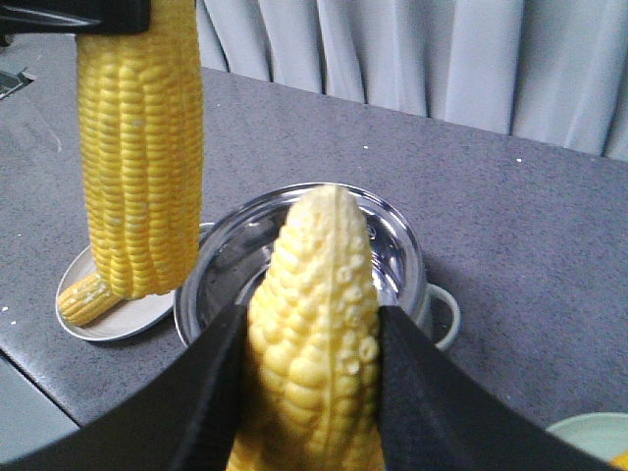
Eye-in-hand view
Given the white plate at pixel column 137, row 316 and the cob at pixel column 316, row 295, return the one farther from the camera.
white plate
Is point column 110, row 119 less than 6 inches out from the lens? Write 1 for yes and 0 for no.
0
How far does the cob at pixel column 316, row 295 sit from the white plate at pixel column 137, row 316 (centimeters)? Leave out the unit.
54.5
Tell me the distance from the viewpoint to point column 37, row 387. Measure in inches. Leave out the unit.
22.2
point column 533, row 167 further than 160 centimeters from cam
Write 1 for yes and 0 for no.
0
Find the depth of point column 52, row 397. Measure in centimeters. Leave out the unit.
54.8
